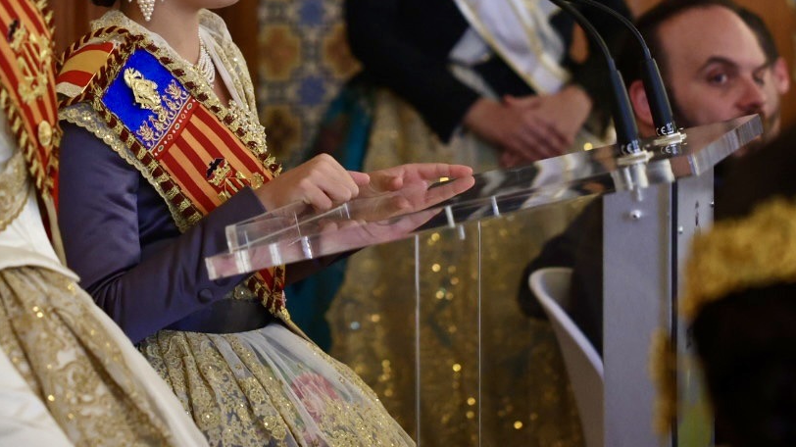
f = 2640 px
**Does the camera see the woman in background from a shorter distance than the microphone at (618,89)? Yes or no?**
No

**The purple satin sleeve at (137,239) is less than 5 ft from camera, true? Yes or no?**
No

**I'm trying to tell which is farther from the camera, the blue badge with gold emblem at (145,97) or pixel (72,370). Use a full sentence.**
In this photo, of the blue badge with gold emblem at (145,97) and pixel (72,370), the more distant one is the blue badge with gold emblem at (145,97).

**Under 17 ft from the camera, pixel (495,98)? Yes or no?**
Yes

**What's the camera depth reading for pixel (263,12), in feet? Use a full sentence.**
The distance from the camera to pixel (263,12) is 15.5 ft.

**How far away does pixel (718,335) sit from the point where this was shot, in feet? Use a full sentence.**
From the lens, pixel (718,335) is about 6.0 ft away.

